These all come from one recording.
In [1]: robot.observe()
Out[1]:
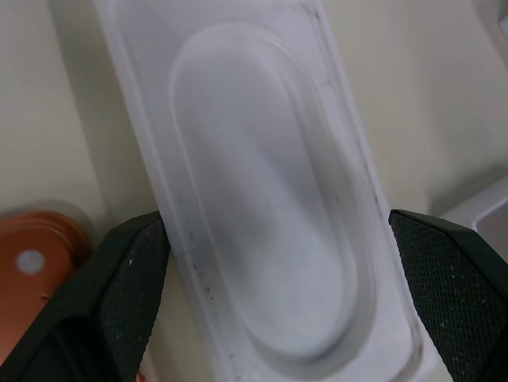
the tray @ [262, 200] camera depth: 0.11 m
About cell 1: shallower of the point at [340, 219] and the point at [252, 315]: The point at [252, 315]
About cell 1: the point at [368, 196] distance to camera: 0.13 m
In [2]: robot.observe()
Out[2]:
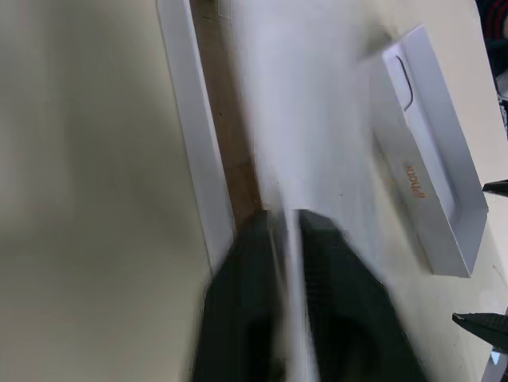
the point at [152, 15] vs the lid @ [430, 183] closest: The point at [152, 15]
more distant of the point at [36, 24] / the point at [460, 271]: The point at [460, 271]
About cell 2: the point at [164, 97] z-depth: 0.14 m
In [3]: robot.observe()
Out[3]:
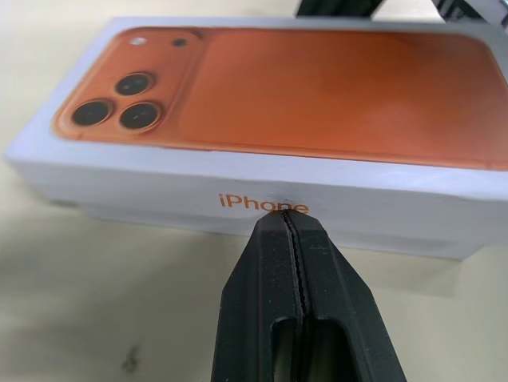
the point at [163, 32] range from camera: 0.14 m
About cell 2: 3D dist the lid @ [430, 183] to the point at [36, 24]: 0.27 m
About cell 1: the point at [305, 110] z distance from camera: 0.12 m
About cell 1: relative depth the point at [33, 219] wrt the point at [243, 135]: -0.03 m
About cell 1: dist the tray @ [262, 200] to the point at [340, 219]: 0.03 m
